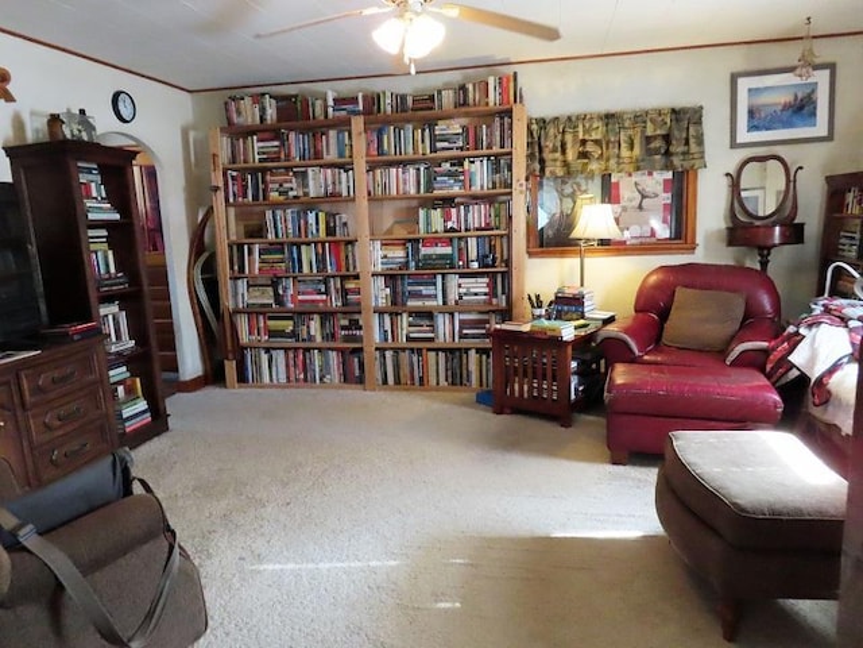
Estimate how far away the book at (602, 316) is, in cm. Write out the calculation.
Edge pixels: (585, 315), (616, 319)
Real size ≈ 20.5 cm
Apparent size = sqrt((616 - 585)^2 + (319 - 315)^2) = 31 px
Focal length ≈ 570 px
Distance = focal length * real size / apparent size = 570 * 20.5 / 31 = 376.9 cm
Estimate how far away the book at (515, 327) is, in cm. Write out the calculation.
Edge pixels: (495, 325), (531, 327)
Real size ≈ 22.2 cm
Apparent size = sqrt((531 - 495)^2 + (327 - 325)^2) = 36 px
Distance = focal length * real size / apparent size = 570 * 22.2 / 36 = 351.5 cm
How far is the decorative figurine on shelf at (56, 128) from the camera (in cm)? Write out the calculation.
Edge pixels: (54, 113), (57, 140)
Real size ≈ 14.8 cm
Apparent size = sqrt((57 - 54)^2 + (140 - 113)^2) = 27 px
Distance = focal length * real size / apparent size = 570 * 14.8 / 27 = 312.4 cm
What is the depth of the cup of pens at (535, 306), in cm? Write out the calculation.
Edge pixels: (533, 293), (539, 319)
Real size ≈ 18.2 cm
Apparent size = sqrt((539 - 533)^2 + (319 - 293)^2) = 27 px
Distance = focal length * real size / apparent size = 570 * 18.2 / 27 = 384.2 cm
